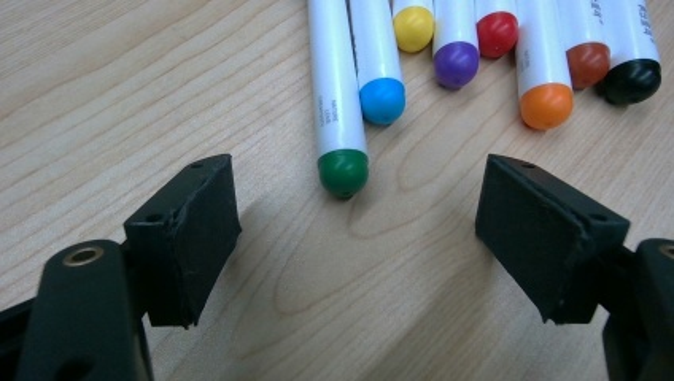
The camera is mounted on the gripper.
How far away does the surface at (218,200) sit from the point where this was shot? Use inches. 3.1 in
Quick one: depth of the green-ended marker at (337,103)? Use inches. 4.1 in
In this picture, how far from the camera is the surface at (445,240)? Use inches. 4.0 in
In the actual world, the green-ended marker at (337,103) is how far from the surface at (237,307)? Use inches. 2.6 in
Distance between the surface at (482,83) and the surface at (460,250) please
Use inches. 2.6 in
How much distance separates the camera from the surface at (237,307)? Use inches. 3.7 in
